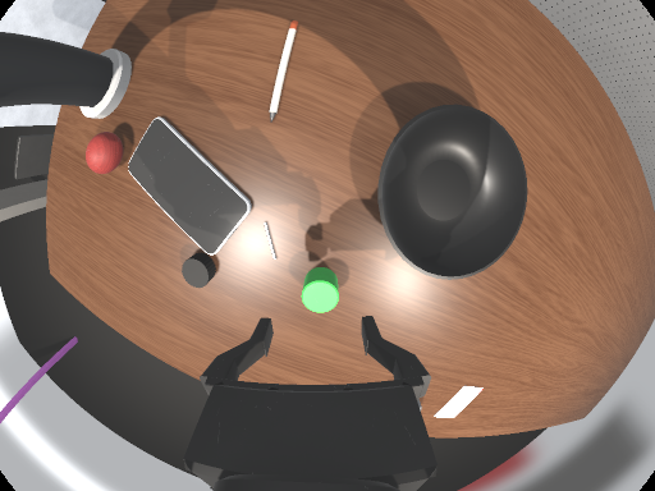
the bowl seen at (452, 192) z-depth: 21.4 cm.
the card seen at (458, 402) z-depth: 31.9 cm.
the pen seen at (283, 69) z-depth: 17.8 cm.
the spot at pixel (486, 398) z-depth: 32.3 cm.
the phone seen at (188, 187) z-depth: 20.9 cm.
